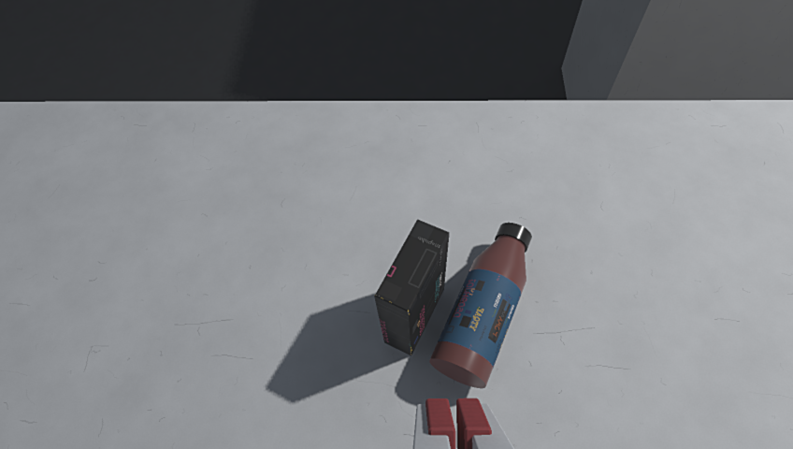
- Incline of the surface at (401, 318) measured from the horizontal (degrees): 90°
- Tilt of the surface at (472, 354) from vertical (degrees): 76°
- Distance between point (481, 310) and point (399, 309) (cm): 8.7 centimetres
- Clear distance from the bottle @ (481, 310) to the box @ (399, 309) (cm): 1.6 centimetres
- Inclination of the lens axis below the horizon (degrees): 60°
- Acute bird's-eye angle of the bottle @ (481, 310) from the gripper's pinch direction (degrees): 64°
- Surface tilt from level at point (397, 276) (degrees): 0°
